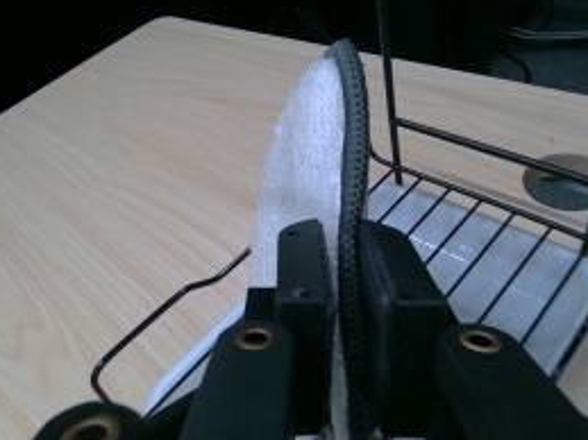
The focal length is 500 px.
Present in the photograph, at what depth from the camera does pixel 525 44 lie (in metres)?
1.445

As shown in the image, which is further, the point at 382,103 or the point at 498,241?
the point at 382,103

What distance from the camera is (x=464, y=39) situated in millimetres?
1278

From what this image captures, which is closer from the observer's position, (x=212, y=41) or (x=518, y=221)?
(x=518, y=221)

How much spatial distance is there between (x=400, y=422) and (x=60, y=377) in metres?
0.259

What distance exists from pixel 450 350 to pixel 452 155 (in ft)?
0.905

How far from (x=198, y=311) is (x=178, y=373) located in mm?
51

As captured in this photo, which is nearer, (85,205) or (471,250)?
(471,250)

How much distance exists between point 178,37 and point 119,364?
0.421 metres

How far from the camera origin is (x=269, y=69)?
1.527 feet

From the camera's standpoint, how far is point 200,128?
423mm

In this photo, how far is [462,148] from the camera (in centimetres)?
32.5

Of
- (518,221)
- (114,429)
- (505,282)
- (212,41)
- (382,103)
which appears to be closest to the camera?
(114,429)

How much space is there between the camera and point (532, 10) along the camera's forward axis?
60.87 inches

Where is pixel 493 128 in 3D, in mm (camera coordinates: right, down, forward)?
(134, -62, 331)

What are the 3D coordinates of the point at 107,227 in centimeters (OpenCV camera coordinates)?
(-13.6, 0.6, 36.0)

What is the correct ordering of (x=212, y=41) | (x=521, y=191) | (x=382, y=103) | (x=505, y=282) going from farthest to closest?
(x=212, y=41), (x=382, y=103), (x=521, y=191), (x=505, y=282)

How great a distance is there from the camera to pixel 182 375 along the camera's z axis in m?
0.236

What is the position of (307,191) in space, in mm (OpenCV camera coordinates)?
(4, -7, 129)

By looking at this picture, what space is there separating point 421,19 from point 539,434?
1.299 meters

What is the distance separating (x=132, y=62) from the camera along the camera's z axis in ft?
1.834

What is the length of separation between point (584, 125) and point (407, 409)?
0.995ft

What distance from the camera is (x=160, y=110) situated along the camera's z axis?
464 mm
